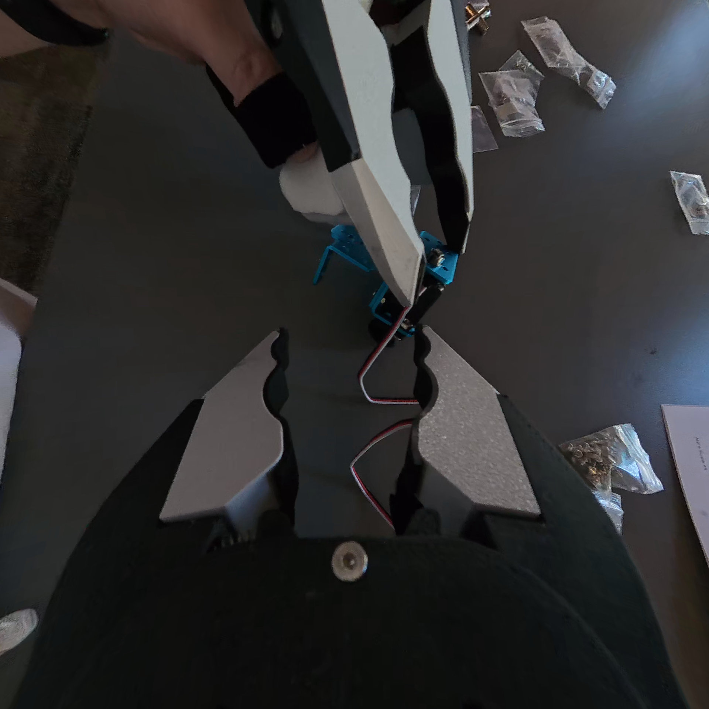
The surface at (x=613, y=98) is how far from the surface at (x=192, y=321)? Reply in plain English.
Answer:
The estimated distance from the surface at (x=613, y=98) to the surface at (x=192, y=321) is 0.414 m.
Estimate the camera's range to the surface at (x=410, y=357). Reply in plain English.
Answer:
The image puts the surface at (x=410, y=357) at a depth of 0.185 m.
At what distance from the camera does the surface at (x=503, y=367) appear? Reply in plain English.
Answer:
Seen from the camera, the surface at (x=503, y=367) lies at a depth of 0.195 m.
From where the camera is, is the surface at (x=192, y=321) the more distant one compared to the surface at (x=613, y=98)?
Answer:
no
